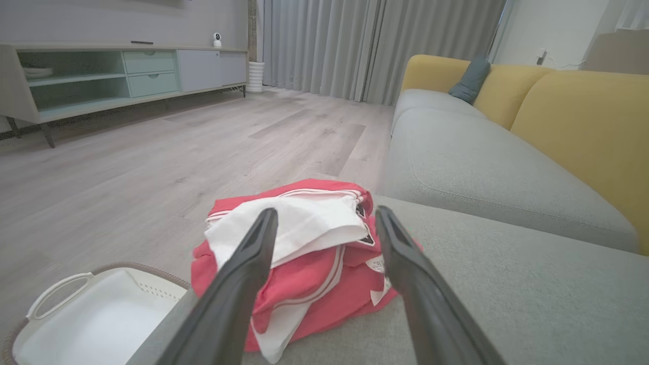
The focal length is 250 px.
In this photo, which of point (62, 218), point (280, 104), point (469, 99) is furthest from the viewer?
point (280, 104)

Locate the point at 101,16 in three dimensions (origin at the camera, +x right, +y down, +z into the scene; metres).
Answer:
(-1.528, -1.215, 1.591)

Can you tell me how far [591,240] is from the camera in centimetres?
52.7

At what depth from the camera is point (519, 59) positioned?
2.120 meters

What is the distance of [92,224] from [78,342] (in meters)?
0.553

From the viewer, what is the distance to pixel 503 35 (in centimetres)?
259.8

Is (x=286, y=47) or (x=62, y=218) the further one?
(x=286, y=47)

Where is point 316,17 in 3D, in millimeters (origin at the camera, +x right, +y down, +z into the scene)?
(-105, -2403, 3316)

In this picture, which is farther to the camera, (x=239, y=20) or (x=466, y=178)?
(x=239, y=20)

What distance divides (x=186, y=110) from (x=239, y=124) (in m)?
0.623

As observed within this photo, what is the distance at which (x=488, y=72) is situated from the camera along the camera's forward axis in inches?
76.91

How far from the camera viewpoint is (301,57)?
3.590m

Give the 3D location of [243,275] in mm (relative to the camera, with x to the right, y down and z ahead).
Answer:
(-23, 24, 71)

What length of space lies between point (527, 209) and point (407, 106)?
1280mm

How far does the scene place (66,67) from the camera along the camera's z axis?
4.560 ft

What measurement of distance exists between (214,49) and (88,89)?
41.80 inches

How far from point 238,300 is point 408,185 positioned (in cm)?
64.0

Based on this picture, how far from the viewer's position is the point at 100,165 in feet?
3.912

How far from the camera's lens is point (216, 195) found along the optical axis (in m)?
1.068

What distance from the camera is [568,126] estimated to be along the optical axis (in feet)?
3.023

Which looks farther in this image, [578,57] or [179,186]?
[578,57]

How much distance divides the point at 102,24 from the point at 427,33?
3314 millimetres

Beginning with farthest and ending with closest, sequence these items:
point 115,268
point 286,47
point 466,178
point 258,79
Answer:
point 286,47
point 258,79
point 466,178
point 115,268
